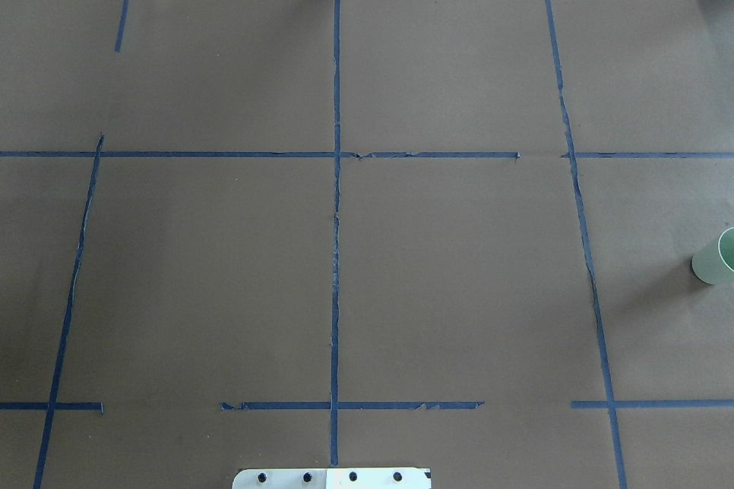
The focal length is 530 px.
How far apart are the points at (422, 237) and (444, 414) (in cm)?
26.8
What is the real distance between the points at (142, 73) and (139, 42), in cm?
7.0
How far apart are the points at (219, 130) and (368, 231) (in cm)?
31.2
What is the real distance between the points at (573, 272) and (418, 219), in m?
0.26
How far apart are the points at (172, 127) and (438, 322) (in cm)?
55.3
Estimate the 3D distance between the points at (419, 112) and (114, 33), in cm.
58.5
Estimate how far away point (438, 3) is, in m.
1.01
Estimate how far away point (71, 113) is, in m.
0.93
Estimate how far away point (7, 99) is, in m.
0.93
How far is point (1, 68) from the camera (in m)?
0.95
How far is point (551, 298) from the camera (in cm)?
81.6
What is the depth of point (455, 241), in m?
0.85
